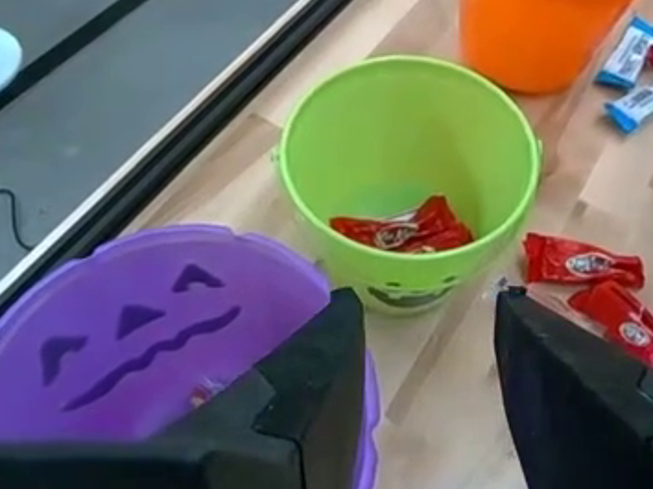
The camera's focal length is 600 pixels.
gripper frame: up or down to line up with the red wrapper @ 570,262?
In the gripper's own frame, the vertical direction toward the red wrapper @ 570,262 is down.
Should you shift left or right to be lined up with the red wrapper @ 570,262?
Pretty sure it's right.
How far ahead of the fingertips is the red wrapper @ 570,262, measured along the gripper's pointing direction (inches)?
Around 11.2 in to go.
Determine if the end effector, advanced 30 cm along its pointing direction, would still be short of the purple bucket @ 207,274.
no
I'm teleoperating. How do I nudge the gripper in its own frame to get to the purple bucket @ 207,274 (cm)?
Go 10.0 cm to the left, 8.2 cm down and 18.7 cm forward.
